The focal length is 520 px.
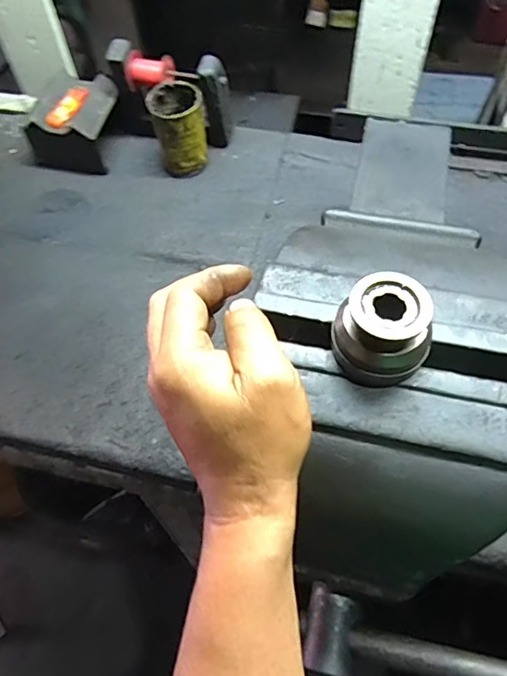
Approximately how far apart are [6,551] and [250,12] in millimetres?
1396

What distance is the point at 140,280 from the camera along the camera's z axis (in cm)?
72.3

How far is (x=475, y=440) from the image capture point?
11.92 inches

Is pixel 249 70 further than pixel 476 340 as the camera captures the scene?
Yes

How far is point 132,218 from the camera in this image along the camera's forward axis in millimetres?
766

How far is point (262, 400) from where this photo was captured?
0.252 meters

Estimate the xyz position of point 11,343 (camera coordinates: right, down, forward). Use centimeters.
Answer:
(-31.8, 0.7, 67.7)

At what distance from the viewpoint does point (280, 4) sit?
116.3cm

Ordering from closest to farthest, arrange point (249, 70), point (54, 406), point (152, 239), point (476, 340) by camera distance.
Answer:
point (476, 340)
point (54, 406)
point (152, 239)
point (249, 70)

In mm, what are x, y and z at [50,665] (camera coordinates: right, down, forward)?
(-464, 748, 1182)

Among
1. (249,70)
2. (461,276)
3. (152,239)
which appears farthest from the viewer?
(249,70)

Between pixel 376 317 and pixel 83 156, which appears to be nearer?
pixel 376 317

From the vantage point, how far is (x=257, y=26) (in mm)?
1236

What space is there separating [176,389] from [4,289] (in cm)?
56.6

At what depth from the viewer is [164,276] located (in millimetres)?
723

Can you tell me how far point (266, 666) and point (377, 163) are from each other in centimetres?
51.7

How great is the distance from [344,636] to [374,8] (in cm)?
81.6

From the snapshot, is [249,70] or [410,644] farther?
[249,70]

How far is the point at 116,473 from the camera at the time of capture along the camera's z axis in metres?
0.613

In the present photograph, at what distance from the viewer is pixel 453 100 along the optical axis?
1481 millimetres

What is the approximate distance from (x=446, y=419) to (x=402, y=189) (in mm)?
347

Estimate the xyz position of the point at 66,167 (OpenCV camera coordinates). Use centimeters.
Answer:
(-29.5, -26.9, 81.3)

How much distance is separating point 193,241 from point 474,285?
1.504 ft
